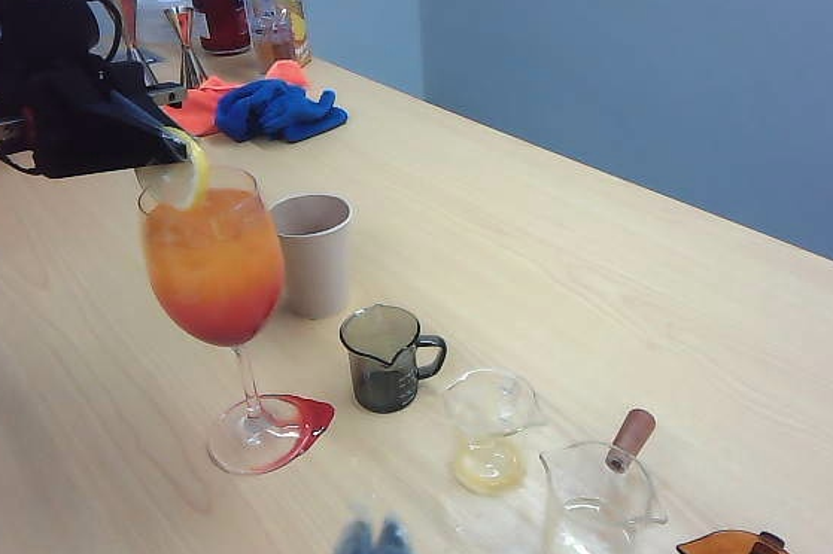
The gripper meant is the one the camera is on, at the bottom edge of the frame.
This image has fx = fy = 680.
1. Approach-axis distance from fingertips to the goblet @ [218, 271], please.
25.9 centimeters.
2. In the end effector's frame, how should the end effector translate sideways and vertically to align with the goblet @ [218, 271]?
12.1 centimeters to the left, then 11.9 centimeters down.
